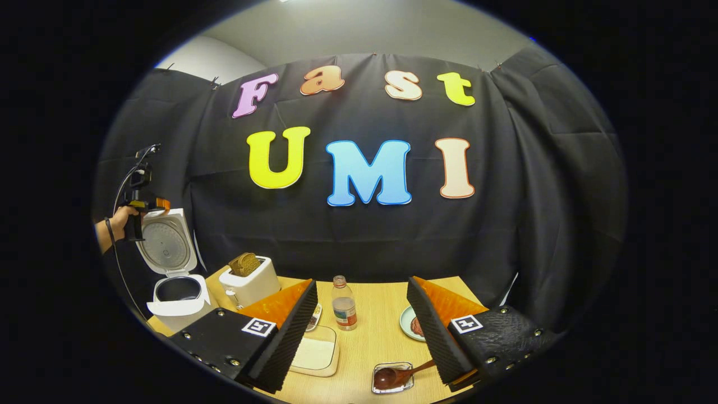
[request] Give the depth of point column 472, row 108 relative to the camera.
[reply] Point column 472, row 108 has a depth from the camera of 67.0cm.
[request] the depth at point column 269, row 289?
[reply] The distance from the camera to point column 269, row 289 comes out to 52.1cm.
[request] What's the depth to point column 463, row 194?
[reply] Relative to the camera, point column 463, row 194 sits at a depth of 70.0cm.
